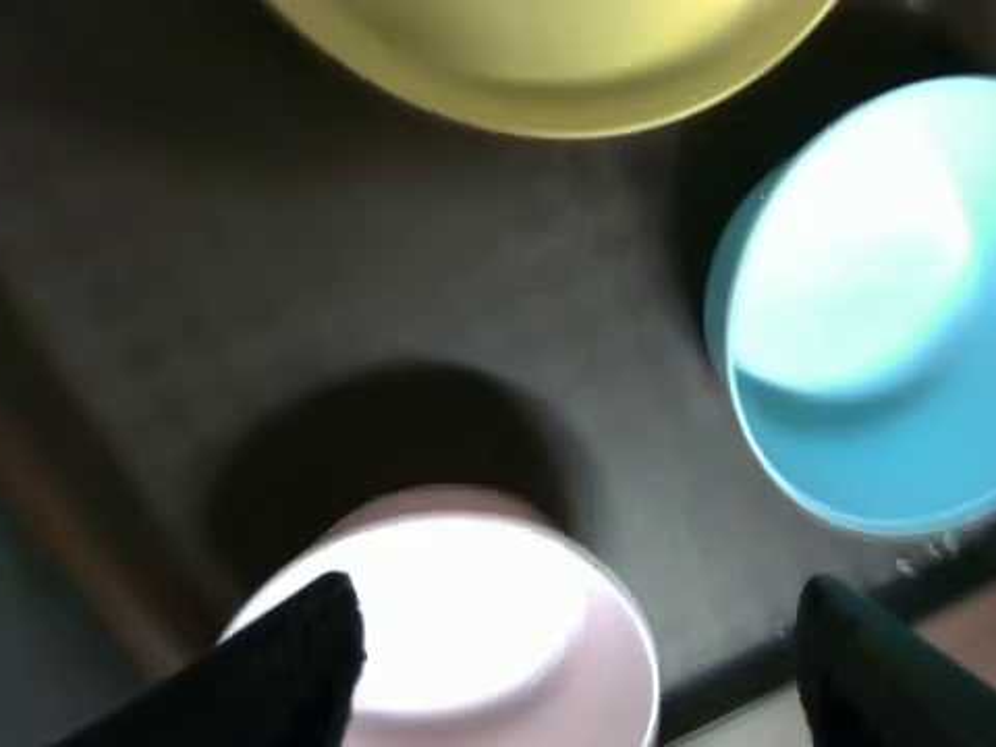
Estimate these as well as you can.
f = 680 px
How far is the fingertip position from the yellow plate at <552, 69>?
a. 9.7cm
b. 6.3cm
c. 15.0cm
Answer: c
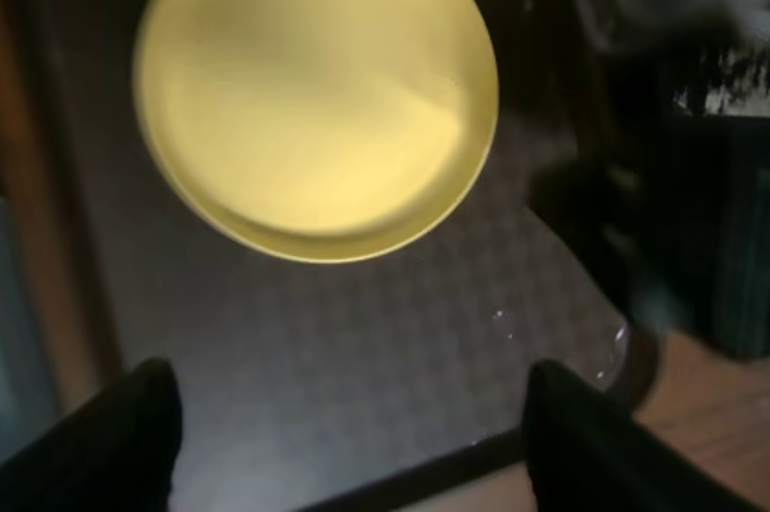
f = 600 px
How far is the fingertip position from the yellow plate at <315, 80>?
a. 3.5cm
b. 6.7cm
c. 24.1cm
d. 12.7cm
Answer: c
